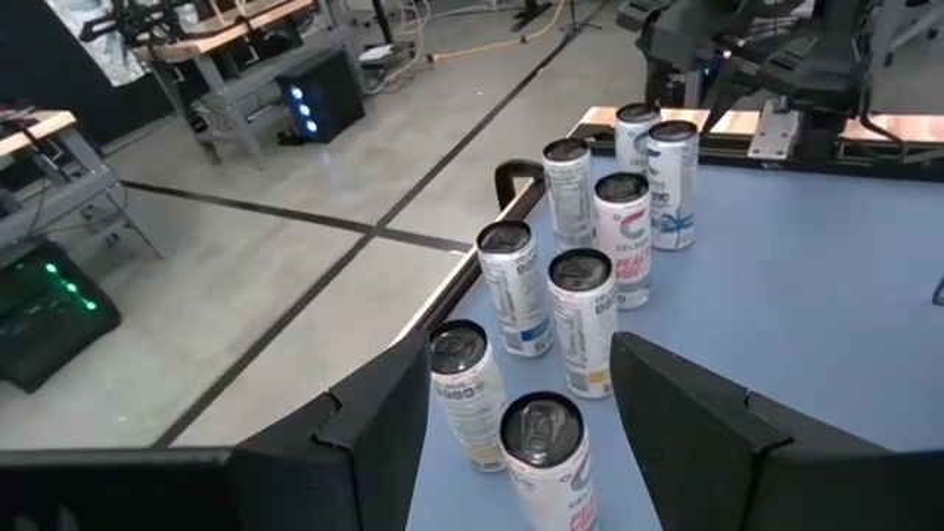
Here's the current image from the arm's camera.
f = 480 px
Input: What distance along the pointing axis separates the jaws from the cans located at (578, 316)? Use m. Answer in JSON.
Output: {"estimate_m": 0.291}
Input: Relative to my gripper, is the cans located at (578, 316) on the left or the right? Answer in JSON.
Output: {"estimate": "right"}
